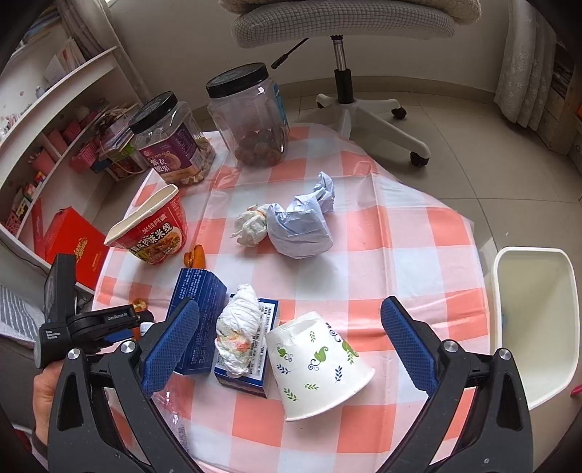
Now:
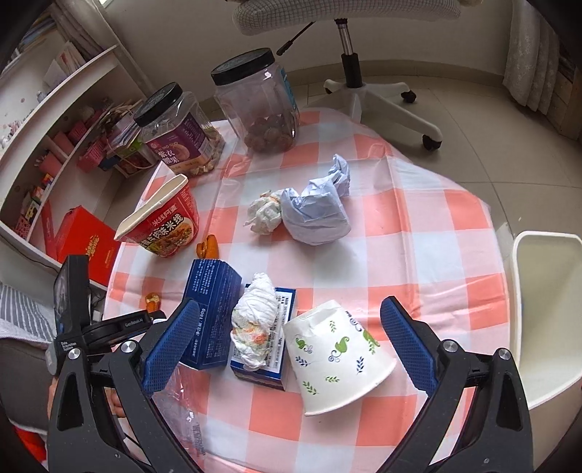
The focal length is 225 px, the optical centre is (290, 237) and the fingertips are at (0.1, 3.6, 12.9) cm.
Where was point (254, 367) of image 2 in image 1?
[237, 374]
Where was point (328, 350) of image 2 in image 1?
[307, 359]
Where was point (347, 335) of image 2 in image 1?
[326, 345]
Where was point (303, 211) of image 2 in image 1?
[287, 226]
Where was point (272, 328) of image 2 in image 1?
[255, 336]
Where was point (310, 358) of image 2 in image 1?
[291, 366]
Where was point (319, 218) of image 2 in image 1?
[303, 234]
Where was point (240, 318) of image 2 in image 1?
[225, 326]
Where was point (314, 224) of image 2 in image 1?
[298, 239]
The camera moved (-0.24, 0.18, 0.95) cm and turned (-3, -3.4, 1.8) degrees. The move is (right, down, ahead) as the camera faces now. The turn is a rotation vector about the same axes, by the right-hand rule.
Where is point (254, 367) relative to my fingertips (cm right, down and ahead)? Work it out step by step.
Match in image 1: (237, 374)
Lens distortion: too large to triangulate
Depth ≈ 17.2 cm
Right of the camera ≈ -3.2 cm
Down from the camera ≈ 11.4 cm
From the fingertips = (right, down, depth) - fingertips = (-3.2, 11.4, 17.2) - (0.1, 3.6, 12.9) = (-3.3, 7.8, 4.3) cm
Between the fingers? no
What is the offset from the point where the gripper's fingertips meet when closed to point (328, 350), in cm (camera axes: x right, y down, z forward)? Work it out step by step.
Match in image 1: (307, 359)
Lens distortion: too large to triangulate
Depth ≈ 14.9 cm
Right of the camera ≈ 2.7 cm
Down from the camera ≈ 8.3 cm
From the fingertips = (right, down, depth) - fingertips = (2.7, 8.3, 14.9) - (0.1, 3.6, 12.9) = (2.6, 4.7, 2.0) cm
Between the fingers? no
